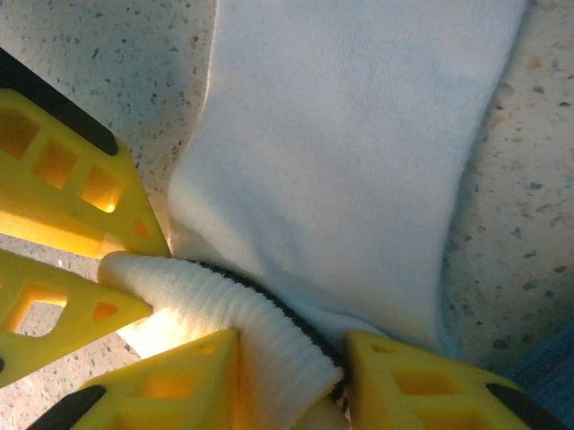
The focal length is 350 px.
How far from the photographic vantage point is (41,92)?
8.4 centimetres

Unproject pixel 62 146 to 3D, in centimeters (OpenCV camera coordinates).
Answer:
(-5.6, -1.8, 8.6)

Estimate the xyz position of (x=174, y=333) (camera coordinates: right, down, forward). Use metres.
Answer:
(-0.031, 0.031, 0.095)

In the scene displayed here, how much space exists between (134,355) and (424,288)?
4.37 inches

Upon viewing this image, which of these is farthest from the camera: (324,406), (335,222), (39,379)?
(39,379)

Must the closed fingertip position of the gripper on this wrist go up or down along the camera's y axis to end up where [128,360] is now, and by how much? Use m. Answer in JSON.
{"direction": "down", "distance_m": 0.021}

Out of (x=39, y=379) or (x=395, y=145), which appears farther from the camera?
(x=39, y=379)

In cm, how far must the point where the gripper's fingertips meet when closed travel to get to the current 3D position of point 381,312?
2.5

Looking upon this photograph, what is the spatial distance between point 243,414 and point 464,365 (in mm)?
51

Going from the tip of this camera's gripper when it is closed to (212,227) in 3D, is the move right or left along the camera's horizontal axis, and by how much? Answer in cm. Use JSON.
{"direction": "left", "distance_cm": 2.5}

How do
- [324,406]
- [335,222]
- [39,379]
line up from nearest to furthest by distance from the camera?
[324,406] < [335,222] < [39,379]

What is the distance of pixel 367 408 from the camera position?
0.069 metres

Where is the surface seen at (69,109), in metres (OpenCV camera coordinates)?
(-0.056, -0.028, 0.089)

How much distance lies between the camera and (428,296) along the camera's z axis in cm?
9.1

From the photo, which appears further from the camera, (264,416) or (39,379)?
(39,379)

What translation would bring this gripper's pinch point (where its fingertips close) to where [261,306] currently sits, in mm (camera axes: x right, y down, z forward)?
(-8, -12, -2)

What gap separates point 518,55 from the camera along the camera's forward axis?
8.2 cm

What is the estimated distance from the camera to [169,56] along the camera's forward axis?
12.2 cm

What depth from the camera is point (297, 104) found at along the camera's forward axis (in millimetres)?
104

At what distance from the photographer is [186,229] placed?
114 mm

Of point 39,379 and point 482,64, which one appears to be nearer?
point 482,64

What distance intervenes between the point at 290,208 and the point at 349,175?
0.065 feet

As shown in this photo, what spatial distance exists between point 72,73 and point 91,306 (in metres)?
0.106

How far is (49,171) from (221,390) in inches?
2.68

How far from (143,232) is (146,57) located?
0.068 m

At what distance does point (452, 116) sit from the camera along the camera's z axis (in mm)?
88

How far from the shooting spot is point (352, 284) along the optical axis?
0.096 m
